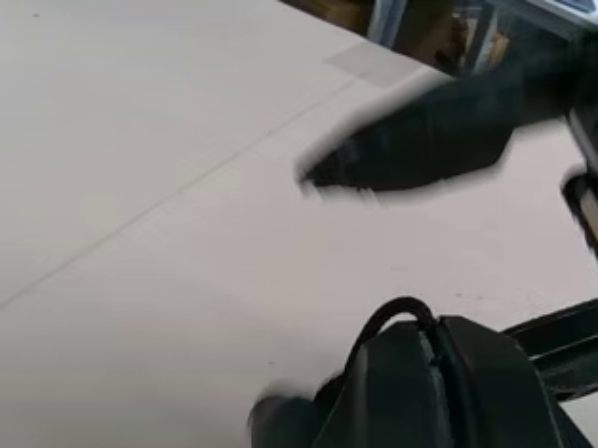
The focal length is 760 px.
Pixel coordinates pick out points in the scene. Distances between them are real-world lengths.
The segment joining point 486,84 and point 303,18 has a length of 21.5 in.
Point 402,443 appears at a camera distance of 2.6 in.
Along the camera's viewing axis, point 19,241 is 12.2 in out.
